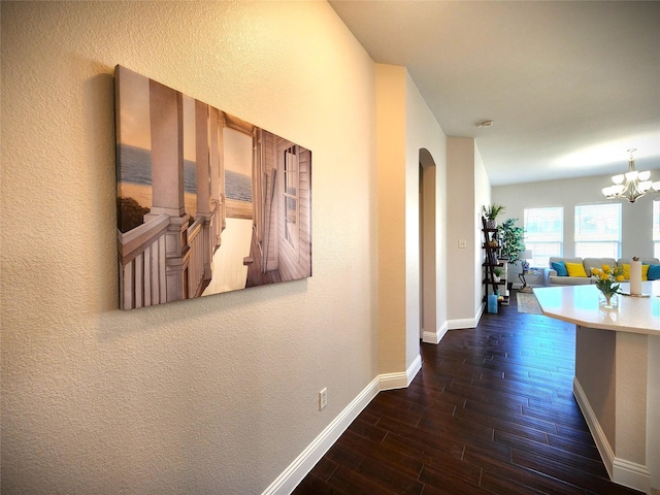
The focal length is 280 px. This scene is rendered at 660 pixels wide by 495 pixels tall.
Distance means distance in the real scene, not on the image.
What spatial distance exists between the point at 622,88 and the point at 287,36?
3327mm

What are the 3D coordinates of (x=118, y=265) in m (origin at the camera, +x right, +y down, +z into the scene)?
(-0.61, 0.05, 0.80)

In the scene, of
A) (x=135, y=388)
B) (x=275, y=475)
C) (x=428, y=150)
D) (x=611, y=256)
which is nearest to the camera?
(x=135, y=388)

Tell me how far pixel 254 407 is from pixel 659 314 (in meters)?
2.19

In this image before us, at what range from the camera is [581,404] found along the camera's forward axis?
2068 mm

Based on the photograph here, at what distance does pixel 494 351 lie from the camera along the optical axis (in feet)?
10.5

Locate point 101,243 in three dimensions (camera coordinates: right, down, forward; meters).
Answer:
(-0.63, -0.01, 0.77)

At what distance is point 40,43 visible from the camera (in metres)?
0.67

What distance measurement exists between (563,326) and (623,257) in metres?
3.92

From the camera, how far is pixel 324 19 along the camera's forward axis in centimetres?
170

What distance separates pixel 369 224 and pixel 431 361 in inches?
68.8

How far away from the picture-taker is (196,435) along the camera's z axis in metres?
1.00

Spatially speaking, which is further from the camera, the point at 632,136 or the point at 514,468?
the point at 632,136

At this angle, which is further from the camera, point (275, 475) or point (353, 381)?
point (353, 381)

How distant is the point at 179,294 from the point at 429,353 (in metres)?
2.97

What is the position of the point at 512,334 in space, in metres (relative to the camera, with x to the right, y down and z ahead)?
(2.46, 1.18, 3.77)

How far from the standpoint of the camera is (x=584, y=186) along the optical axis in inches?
260

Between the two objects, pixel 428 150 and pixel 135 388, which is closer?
pixel 135 388

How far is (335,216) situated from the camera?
181 cm

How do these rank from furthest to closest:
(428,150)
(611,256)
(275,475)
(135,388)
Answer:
(611,256) > (428,150) > (275,475) > (135,388)

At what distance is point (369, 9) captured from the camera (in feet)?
5.85

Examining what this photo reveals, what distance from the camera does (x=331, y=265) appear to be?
5.78 feet

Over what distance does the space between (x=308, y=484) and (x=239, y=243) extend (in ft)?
4.36
